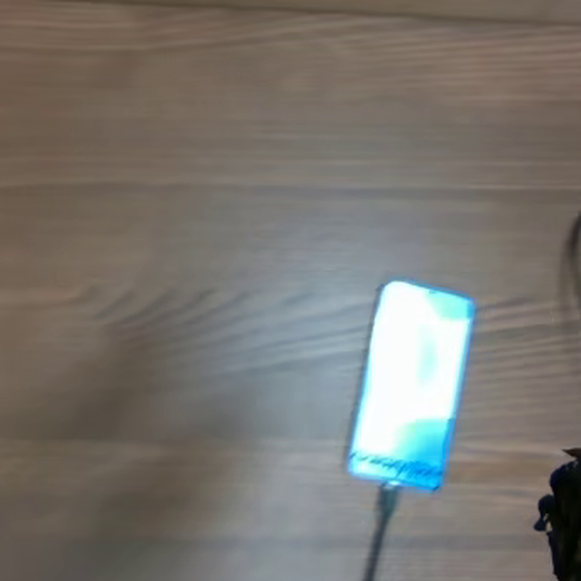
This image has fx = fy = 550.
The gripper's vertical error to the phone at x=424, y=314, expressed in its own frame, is 5.1 in down.
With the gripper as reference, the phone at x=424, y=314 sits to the right.
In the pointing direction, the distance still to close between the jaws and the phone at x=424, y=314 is 12.8 in.
